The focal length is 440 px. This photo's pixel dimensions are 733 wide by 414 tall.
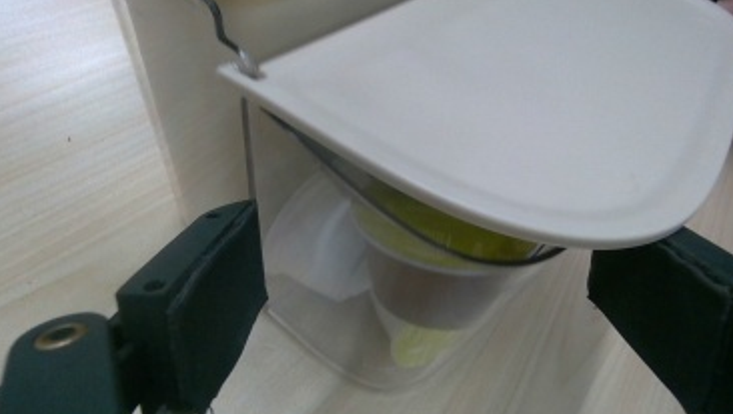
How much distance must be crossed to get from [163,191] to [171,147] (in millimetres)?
72

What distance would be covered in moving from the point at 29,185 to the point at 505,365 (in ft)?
0.766

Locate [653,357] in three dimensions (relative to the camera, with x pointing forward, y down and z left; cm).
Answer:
(7.6, 2.7, -5.1)

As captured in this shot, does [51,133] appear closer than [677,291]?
No

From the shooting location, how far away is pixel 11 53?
0.257 meters

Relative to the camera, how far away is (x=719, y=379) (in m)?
0.063

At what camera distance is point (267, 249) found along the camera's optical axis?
0.147m

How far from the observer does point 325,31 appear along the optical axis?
0.105 m

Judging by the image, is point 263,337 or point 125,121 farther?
point 125,121

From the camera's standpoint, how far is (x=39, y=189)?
206 millimetres

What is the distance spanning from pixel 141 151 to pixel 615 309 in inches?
8.95

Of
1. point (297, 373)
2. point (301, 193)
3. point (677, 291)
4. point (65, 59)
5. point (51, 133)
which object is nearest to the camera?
point (677, 291)

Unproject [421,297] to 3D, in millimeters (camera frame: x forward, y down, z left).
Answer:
(112, 23, -14)

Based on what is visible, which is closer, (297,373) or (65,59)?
(297,373)

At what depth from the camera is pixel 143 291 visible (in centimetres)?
6.6

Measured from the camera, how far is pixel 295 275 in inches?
6.04

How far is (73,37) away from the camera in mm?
275

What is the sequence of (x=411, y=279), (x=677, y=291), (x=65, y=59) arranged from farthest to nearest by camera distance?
(x=65, y=59)
(x=411, y=279)
(x=677, y=291)

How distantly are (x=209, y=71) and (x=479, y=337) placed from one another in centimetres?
16.0

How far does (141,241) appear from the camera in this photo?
0.199 metres

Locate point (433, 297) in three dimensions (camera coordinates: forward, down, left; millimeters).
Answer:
(110, 23, -17)

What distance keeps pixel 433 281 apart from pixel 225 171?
0.071m
